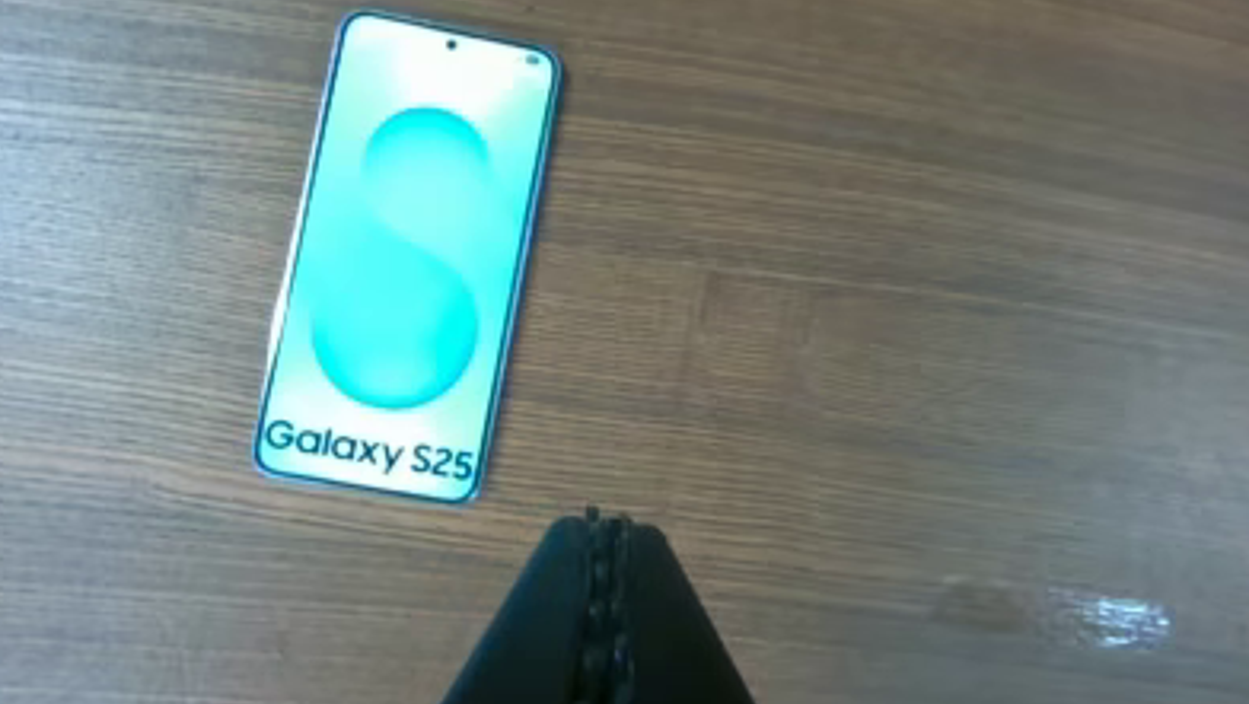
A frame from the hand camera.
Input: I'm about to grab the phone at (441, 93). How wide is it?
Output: ~7 cm
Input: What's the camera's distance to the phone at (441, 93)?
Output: ~33 cm
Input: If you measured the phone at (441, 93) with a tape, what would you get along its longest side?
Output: ~14 cm
